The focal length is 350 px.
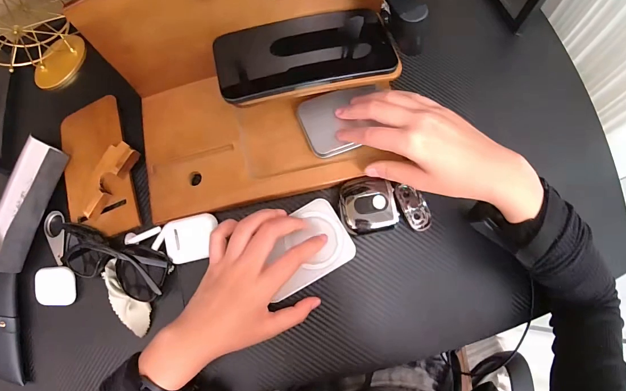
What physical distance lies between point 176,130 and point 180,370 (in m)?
0.24

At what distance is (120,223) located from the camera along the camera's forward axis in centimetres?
31.9

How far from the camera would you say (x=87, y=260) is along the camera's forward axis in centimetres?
30.5

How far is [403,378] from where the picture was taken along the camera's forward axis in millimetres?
410

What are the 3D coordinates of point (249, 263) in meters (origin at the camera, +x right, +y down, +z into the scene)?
(-0.050, 0.054, 0.267)

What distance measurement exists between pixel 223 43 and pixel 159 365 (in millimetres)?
328

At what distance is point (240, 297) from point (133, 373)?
4.83 inches

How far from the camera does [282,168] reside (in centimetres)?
33.6

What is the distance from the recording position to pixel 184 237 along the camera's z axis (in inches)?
11.99

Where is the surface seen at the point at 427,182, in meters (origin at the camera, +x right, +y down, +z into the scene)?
(0.092, -0.011, 0.269)

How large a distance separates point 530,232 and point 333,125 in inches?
8.03

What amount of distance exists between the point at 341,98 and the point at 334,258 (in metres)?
0.15

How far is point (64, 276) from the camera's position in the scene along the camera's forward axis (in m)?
0.30

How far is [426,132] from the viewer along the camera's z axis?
25.8 centimetres

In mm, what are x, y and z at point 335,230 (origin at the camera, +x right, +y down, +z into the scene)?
(20, 31, 315)

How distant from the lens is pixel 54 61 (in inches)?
14.58

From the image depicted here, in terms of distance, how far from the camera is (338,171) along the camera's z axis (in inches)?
13.05
